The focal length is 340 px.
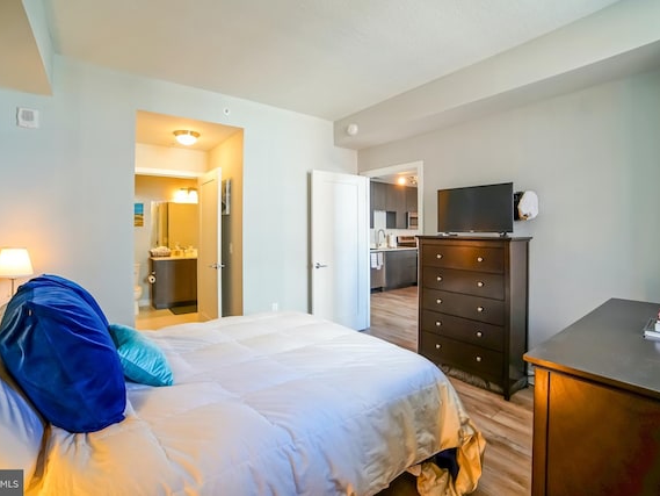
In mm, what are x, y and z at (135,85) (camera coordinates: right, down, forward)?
(-1795, -1494, 3013)

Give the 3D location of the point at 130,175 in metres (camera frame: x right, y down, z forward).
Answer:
(-1.83, -0.66, 2.99)

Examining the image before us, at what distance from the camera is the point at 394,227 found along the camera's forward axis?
8209 millimetres

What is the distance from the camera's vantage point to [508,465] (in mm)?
1963

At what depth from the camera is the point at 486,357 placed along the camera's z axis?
2.89m

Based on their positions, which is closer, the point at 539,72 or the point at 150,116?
the point at 539,72

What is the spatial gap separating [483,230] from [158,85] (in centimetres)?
331

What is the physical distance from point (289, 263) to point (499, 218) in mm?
2272

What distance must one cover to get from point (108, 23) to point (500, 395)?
4047 mm

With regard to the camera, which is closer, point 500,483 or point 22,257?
point 500,483

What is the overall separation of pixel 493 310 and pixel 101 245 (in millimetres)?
3403

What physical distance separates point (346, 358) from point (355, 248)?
286 centimetres

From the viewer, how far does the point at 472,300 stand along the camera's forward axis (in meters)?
2.98

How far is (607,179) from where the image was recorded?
2.65 m

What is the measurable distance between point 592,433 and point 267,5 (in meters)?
2.65

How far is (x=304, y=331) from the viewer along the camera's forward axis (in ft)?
7.15

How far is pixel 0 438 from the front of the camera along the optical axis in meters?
0.83

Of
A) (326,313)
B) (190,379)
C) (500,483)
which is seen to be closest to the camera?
(190,379)

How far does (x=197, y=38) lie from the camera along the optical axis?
2472 mm

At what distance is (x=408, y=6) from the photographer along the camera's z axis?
2187 mm

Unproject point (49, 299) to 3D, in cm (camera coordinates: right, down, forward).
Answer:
(-94, 17, 109)

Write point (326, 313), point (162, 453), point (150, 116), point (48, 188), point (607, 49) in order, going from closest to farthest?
point (162, 453), point (607, 49), point (48, 188), point (150, 116), point (326, 313)

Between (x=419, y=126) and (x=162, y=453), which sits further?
(x=419, y=126)
